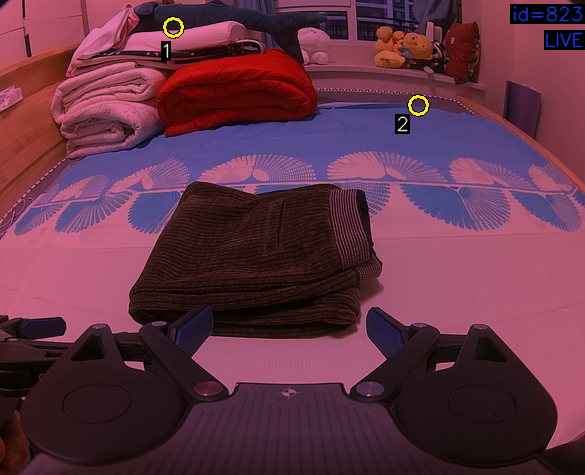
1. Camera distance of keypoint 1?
about 80.0 cm
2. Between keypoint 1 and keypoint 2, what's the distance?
about 113.5 cm
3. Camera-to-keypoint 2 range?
about 102.8 cm
